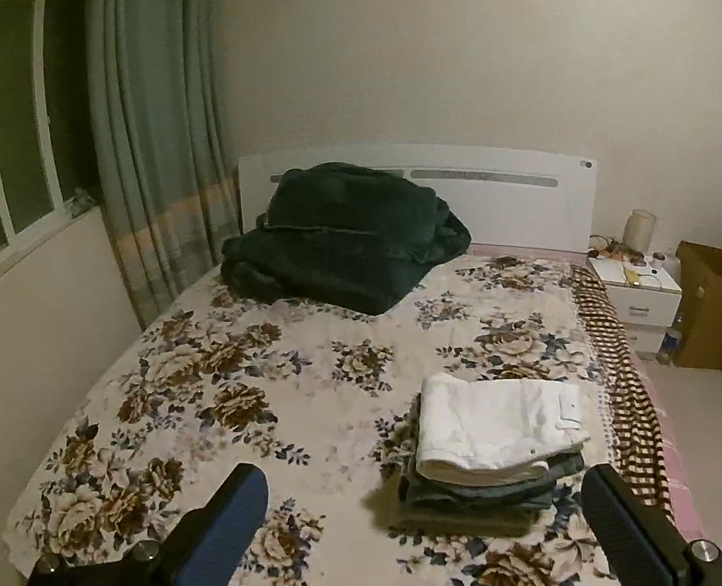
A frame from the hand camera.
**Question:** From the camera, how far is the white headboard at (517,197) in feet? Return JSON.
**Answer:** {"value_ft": 5.9}

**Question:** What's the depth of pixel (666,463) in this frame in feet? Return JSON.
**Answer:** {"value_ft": 2.5}

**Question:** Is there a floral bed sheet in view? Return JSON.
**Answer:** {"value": true}

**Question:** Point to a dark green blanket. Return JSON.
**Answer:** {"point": [341, 235]}

